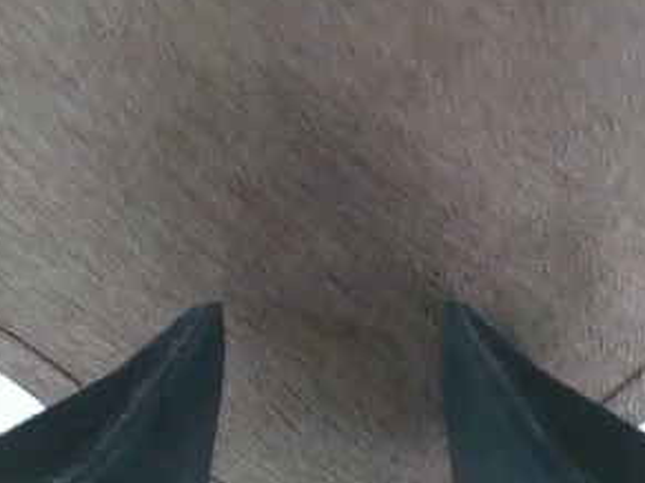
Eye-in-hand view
Looking at the spot at 165,433 and the spot at 87,244, what sits nearer the lens is the spot at 165,433.
The depth of the spot at 58,388 is 0.179 m.
The distance from the spot at 36,85 to the spot at 165,433 is 0.073 m.
Along the camera's viewing axis, the spot at 36,85 is 0.148 m out.
